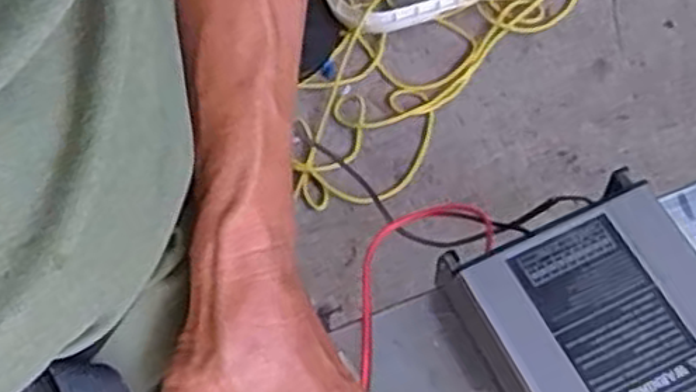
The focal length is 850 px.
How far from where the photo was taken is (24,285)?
25.4 centimetres

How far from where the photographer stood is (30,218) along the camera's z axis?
0.852ft

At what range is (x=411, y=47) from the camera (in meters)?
1.503

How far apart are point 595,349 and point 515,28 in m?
1.168

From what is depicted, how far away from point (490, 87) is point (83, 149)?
1.252 m

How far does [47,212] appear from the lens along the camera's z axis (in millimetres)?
259

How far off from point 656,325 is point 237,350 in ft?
0.671

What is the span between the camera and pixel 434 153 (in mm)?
1416

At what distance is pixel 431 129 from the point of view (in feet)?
4.672

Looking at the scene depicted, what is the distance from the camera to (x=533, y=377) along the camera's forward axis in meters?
0.393

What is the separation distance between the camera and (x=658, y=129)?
4.637ft

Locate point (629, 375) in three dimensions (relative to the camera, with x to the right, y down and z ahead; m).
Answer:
(0.130, 0.084, 0.395)

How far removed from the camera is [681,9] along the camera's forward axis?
5.117 feet

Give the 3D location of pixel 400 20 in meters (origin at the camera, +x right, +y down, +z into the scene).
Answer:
(0.087, -0.293, 1.492)

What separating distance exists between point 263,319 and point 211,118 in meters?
0.083

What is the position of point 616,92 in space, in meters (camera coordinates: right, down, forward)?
(0.447, -0.169, 1.470)
